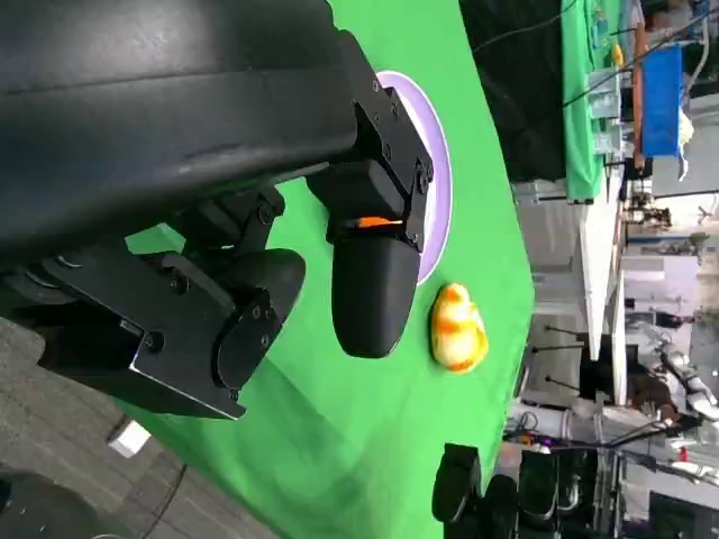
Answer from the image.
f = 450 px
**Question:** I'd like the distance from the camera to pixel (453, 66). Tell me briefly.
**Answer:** Roughly 554 mm from the viewpoint.

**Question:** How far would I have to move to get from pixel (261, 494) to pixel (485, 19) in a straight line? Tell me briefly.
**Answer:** roughly 1052 mm

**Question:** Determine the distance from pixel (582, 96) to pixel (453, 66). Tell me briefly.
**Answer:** 587 mm

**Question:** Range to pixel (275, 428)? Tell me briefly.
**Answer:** 298 mm.

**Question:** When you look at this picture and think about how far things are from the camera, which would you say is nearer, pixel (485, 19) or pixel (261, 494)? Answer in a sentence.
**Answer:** It's pixel (261, 494).

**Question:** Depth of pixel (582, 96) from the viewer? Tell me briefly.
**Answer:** Maybe 984 mm.

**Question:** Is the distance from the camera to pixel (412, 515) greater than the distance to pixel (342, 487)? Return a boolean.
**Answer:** True

